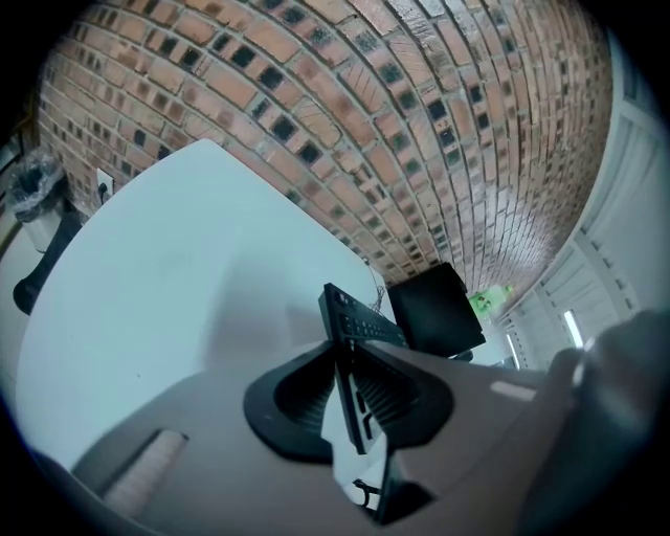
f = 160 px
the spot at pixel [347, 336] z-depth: 0.110 meters.
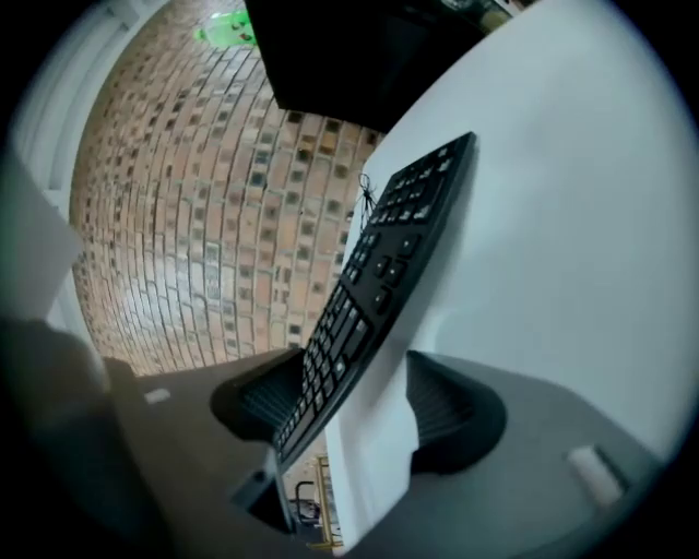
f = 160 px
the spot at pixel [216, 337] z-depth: 0.500 meters.
